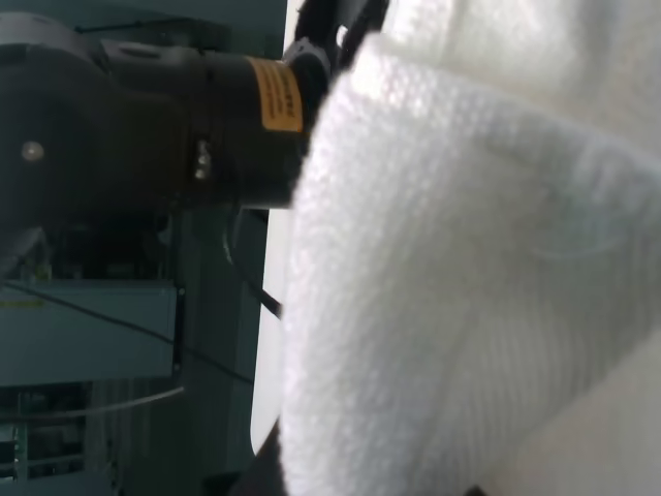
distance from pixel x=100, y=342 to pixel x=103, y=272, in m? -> 0.410
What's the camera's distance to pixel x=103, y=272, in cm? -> 287.0
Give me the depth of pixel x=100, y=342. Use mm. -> 2585
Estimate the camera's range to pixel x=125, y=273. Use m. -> 2.926
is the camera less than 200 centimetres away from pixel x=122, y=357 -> No
